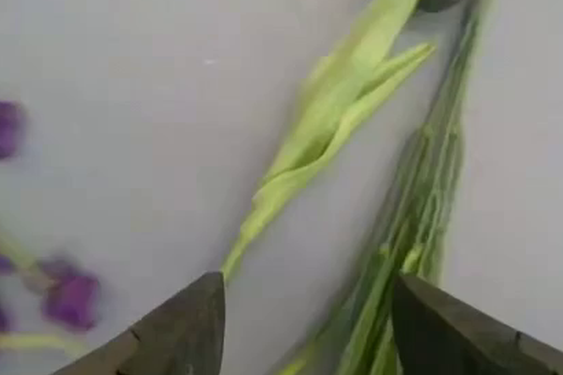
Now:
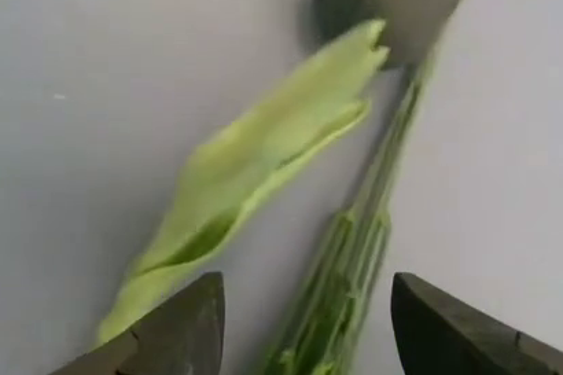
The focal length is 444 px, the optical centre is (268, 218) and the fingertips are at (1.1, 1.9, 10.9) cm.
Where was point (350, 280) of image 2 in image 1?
[432, 184]
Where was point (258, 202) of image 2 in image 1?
[350, 125]
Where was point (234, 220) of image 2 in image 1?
[334, 133]
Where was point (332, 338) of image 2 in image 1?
[419, 234]
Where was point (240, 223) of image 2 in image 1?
[339, 134]
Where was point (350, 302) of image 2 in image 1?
[434, 201]
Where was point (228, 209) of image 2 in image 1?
[330, 124]
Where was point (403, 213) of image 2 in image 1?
[475, 125]
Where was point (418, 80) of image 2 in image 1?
[476, 15]
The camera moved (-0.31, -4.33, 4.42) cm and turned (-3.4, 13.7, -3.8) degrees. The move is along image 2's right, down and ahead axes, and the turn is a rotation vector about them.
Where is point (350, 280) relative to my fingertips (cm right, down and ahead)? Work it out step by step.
In image 1: (432, 184)
Lens distortion: small
Corrected for the turn = (432, 184) rotated by (3.4, -13.7, 3.8) degrees = (322, 167)
Disparity in y = 167 - 280 = -113 px
Pixels from centre = 167 - 218 = -51 px
Depth = (focal length × move down - pixels from centre × move ahead) / disparity = (444 × (-4.33) - (-51) × 4.42) / (-113) = (-1922.52 - (-225.42)) / (-113) = -1697.1 / (-113) = 15.0 cm
Right of the camera = (x - centre x) × depth / focal length = (350 - 268) × 15.0 / 444 = 2.8 cm
Down from the camera = (y - centre y) × depth / focal length = (280 - 218) × 15.0 / 444 = 2.1 cm
Offset = (right, down, depth) - fingertips = (2.8, 2.1, 15.0) - (1.1, 1.9, 10.9) = (1.7, 0.2, 4.1) cm
If I closed now, would that point be between the fingertips? no
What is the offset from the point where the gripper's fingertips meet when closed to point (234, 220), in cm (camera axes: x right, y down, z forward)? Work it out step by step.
In image 1: (334, 133)
Lens distortion: small
Corrected for the turn = (334, 133) rotated by (3.4, -13.7, 3.8) degrees = (234, 107)
Disparity in y = 107 - 220 = -113 px
Pixels from centre = 107 - 218 = -111 px
Depth = (focal length × move down - pixels from centre × move ahead) / disparity = (444 × (-4.33) - (-111) × 4.42) / (-113) = (-1922.52 - (-490.62)) / (-113) = -1431.9 / (-113) = 12.7 cm
Right of the camera = (x - centre x) × depth / focal length = (234 - 268) × 12.7 / 444 = -1.0 cm
Down from the camera = (y - centre y) × depth / focal length = (220 - 218) × 12.7 / 444 = 0.1 cm
Offset = (right, down, depth) - fingertips = (-1.0, 0.1, 12.7) - (1.1, 1.9, 10.9) = (-2.1, -1.8, 1.8) cm
If I closed now, would that point be between the fingertips? no
